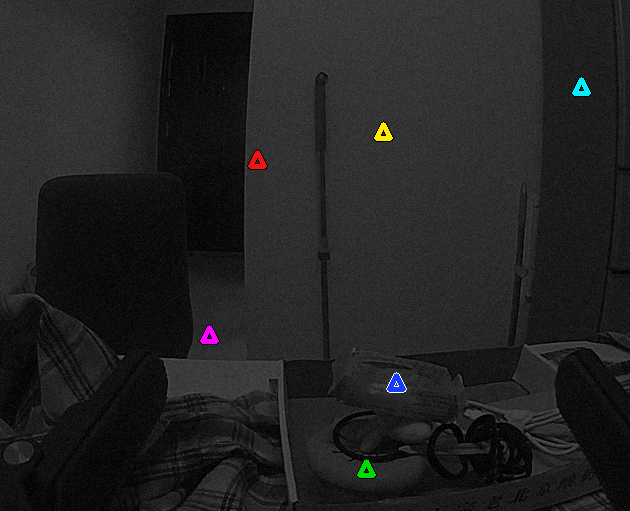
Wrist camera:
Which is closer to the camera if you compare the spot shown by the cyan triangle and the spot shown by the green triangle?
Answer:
the spot shown by the green triangle
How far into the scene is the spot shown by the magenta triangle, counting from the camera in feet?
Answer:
roughly 8.5 ft
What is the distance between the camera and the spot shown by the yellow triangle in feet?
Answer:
roughly 4.6 ft
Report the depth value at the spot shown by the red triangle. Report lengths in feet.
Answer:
roughly 4.7 ft
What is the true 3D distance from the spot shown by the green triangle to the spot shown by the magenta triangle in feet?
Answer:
roughly 8.0 ft
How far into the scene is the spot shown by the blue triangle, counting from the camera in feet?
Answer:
roughly 0.9 ft
